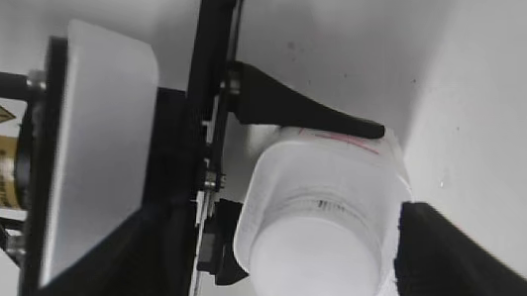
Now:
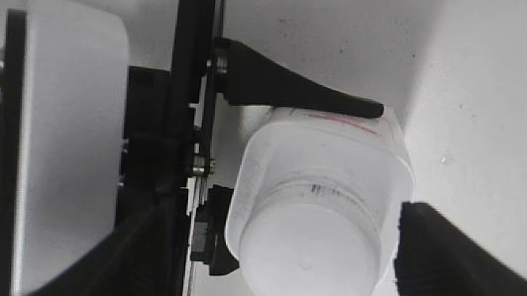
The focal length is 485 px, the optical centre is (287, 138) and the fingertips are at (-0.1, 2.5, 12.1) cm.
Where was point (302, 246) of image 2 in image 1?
[309, 257]
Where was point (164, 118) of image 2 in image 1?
[180, 134]
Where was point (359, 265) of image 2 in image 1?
[360, 277]
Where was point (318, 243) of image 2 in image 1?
[323, 254]
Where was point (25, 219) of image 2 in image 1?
[57, 224]
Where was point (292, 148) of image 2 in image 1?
[300, 166]
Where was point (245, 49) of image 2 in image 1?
[256, 71]
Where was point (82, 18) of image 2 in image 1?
[119, 45]
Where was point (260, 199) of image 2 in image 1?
[269, 213]
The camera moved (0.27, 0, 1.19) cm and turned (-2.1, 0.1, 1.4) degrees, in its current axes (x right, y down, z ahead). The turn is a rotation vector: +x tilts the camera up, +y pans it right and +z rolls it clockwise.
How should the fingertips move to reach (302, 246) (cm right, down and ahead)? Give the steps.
Same point in image 1: (309, 257)
Lens distortion: small
Corrected for the turn = (309, 257) rotated by (2.1, -0.1, -1.4) degrees = (311, 238)
Disparity in x = 311 − 302 = 9 px, too small to triangulate
Estimated depth ≈ 13.0 cm
Right of the camera = (x − centre x) × depth / focal length = (302 − 287) × 13.0 / 485 = 0.4 cm
Down from the camera = (y − centre y) × depth / focal length = (246 − 138) × 13.0 / 485 = 2.9 cm
From the fingertips = (right, down, depth) − fingertips = (0.4, 2.9, 13.0) − (-0.1, 2.5, 12.1) = (0.5, 0.4, 0.9) cm
Between the fingers? maybe
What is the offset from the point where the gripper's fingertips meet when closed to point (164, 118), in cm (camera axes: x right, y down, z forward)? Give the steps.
Same point in image 1: (180, 134)
Lens distortion: small
Corrected for the turn = (180, 134) rotated by (2.1, -0.1, -1.4) degrees = (179, 119)
Disparity in x = 179 − 164 = 15 px
Pixels from centre = 179 − 287 = -108 px
Depth = (focal length × move right − pixels from centre × move ahead) / disparity = (485 × 0.27 − (-108) × 1.19) / 15 = (130.95 − (-128.52)) / 15 = 259.47 / 15 = 17.3 cm
Right of the camera = (x − centre x) × depth / focal length = (164 − 287) × 17.3 / 485 = -4.4 cm
Down from the camera = (y − centre y) × depth / focal length = (118 − 138) × 17.3 / 485 = -0.7 cm
From the fingertips = (right, down, depth) − fingertips = (-4.4, -0.7, 17.3) − (-0.1, 2.5, 12.1) = (-4.3, -3.2, 5.2) cm
Between the fingers? no
